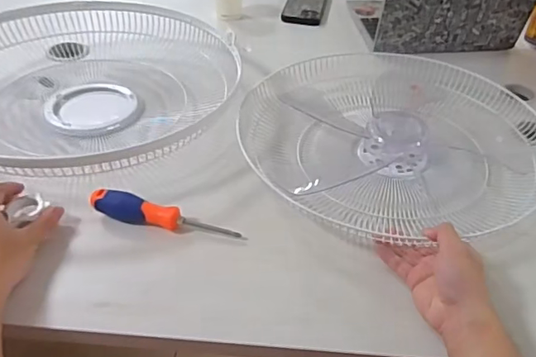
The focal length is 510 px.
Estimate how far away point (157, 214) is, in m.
0.592
